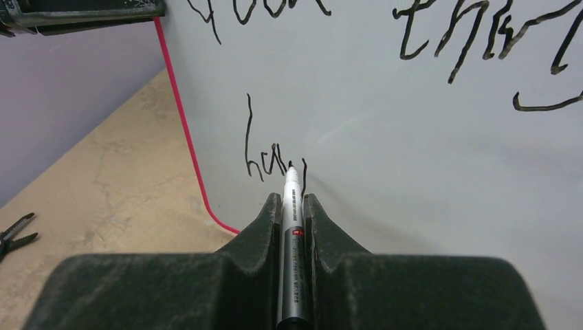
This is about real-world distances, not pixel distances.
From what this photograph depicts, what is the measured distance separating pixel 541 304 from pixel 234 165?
0.234 m

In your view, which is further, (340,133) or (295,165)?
(295,165)

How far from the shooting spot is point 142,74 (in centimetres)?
58.5

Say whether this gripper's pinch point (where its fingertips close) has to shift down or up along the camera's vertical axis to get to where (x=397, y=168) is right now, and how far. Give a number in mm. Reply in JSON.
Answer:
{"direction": "up", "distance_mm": 26}

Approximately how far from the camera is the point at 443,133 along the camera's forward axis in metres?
0.157

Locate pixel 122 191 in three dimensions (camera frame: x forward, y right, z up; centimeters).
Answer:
(40.6, -23.9, -3.1)

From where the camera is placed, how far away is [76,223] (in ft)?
1.266

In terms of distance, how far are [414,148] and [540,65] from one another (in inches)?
2.59

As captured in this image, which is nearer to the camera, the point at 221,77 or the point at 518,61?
the point at 518,61

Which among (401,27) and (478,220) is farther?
(478,220)

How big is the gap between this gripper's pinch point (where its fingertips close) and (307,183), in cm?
8.0

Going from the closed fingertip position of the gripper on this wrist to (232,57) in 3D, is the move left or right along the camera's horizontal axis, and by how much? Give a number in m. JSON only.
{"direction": "left", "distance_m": 0.042}

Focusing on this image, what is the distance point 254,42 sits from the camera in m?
0.187

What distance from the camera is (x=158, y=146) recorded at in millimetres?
451

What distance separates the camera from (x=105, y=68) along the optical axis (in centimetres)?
52.7

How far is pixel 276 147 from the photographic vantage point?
0.733 ft

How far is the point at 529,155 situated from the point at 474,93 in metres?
0.040

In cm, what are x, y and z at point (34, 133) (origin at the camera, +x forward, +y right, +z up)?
(46.4, -41.4, 5.6)

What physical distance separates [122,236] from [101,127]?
24.7 centimetres

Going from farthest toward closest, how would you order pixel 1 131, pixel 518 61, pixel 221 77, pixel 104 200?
pixel 1 131 > pixel 104 200 > pixel 221 77 > pixel 518 61

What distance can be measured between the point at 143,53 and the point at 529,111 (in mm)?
634

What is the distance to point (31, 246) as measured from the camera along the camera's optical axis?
375mm

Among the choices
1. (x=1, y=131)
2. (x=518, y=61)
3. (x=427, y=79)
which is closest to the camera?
(x=518, y=61)

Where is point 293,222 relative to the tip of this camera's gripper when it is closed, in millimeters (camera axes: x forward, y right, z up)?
(-35, 1, 6)

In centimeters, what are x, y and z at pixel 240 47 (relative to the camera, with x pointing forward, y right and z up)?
(19.3, -3.7, 7.9)

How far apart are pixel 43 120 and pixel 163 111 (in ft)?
0.599

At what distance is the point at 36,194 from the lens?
435 millimetres
